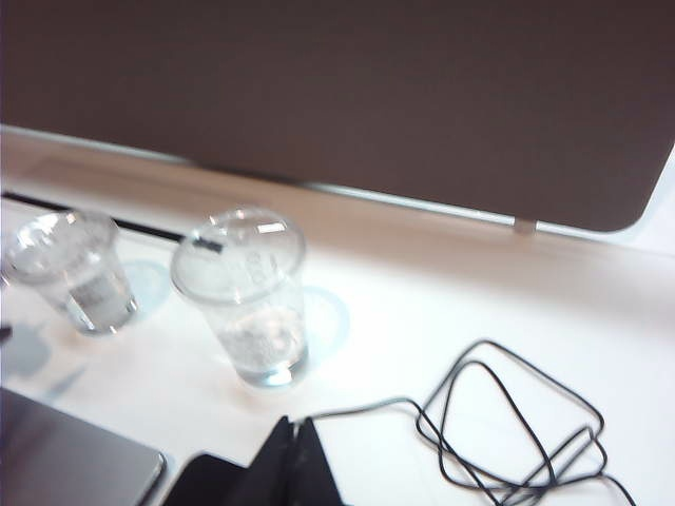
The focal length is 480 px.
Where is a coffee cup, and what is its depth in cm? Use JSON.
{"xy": [74, 270], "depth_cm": 41.0}
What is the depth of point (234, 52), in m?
0.492
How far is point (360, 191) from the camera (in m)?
0.621
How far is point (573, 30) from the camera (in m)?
0.358
